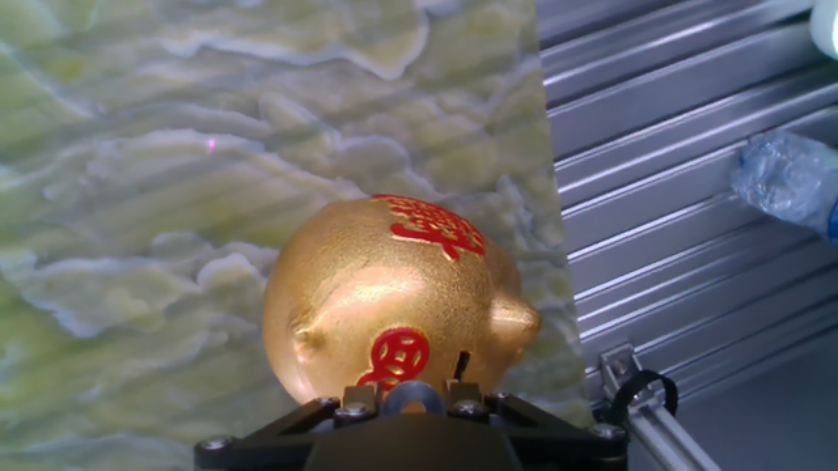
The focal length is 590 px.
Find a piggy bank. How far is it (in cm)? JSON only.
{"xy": [397, 308], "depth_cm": 28.1}
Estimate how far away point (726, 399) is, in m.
0.57
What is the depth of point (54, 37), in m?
0.29
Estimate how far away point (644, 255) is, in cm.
46.8
